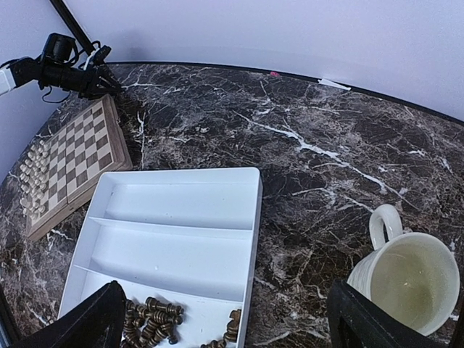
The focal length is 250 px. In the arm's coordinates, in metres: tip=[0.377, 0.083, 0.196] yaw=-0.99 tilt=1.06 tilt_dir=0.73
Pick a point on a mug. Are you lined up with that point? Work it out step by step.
Mug: at (408, 277)
Spot straight below the gripper: (270, 312)
Gap right in the image ≈ 0.161 m
Gap up in the image ≈ 0.012 m
Image right, in the arm's axes = (cos(yaw), sin(yaw)) = (cos(-0.99), sin(-0.99)) = (0.549, -0.836)
Image up, in the arm's axes = (-sin(yaw), cos(yaw)) = (0.836, 0.549)
Move = gap right * image right + gap up * image up = 0.161 * (0.549, -0.836) + 0.012 * (0.836, 0.549) = (0.098, -0.128) m
Goal = tip + move = (0.377, 0.083) + (0.098, -0.128) = (0.475, -0.045) m
Distance to move = sqrt(0.098^2 + (-0.128)^2) = 0.161 m
Lined up (within 0.02 m)? 0.161 >= 0.02, so no
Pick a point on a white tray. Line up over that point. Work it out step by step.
White tray: at (170, 233)
Spot straight below the gripper: (270, 312)
Gap right in the image ≈ -0.130 m
Gap up in the image ≈ 0.108 m
Image right, in the arm's axes = (cos(yaw), sin(yaw)) = (cos(-0.99), sin(-0.99)) = (0.549, -0.836)
Image up, in the arm's axes = (-sin(yaw), cos(yaw)) = (0.836, 0.549)
Move = gap right * image right + gap up * image up = -0.130 * (0.549, -0.836) + 0.108 * (0.836, 0.549) = (0.019, 0.168) m
Goal = tip + move = (0.377, 0.083) + (0.019, 0.168) = (0.396, 0.251) m
Distance to move = sqrt(0.019^2 + 0.168^2) = 0.169 m
Already lined up (within 0.02 m)? 0.169 >= 0.02, so no
